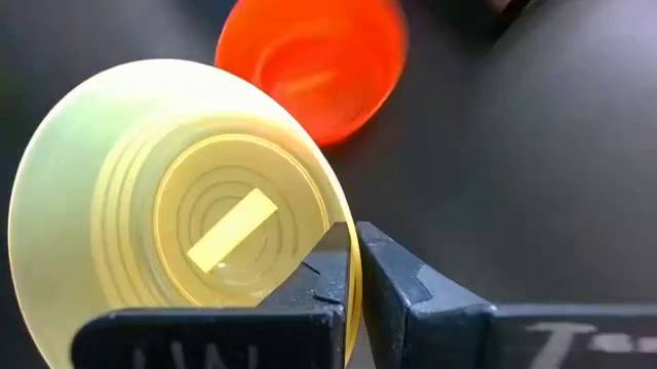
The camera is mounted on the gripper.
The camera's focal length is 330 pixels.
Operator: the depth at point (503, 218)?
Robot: 22 centimetres
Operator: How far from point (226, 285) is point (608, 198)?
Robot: 24 centimetres
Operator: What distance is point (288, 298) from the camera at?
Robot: 6 centimetres
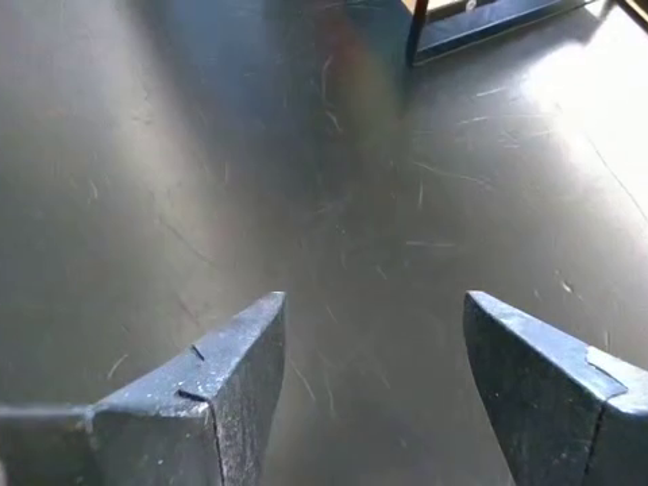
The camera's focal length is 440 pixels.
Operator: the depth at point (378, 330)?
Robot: 23 centimetres
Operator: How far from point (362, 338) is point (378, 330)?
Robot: 1 centimetre
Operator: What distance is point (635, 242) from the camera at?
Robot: 24 centimetres
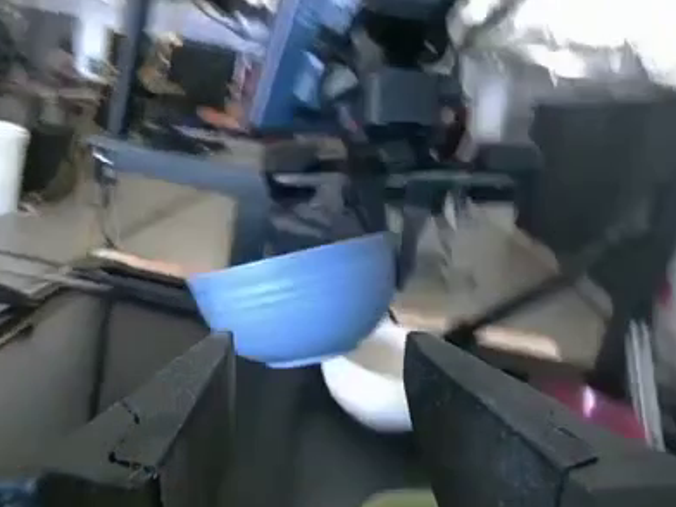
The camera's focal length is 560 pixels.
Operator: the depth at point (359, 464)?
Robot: 49 centimetres
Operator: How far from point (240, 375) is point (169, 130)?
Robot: 84 centimetres
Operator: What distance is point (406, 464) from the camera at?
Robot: 51 centimetres
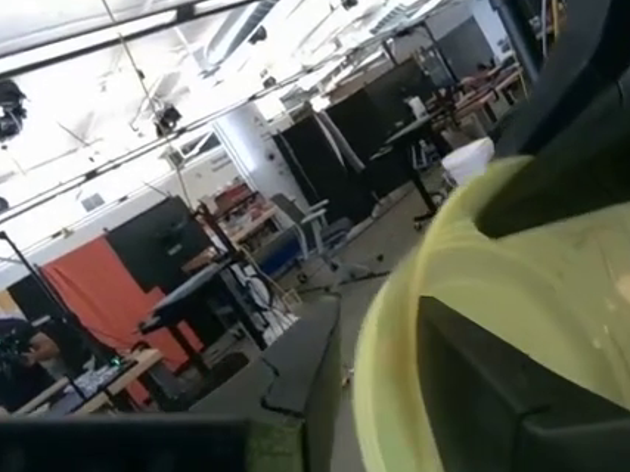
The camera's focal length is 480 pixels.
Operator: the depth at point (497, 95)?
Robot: 447 centimetres
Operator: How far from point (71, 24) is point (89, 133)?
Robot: 152 centimetres
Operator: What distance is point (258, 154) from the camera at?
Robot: 564 centimetres
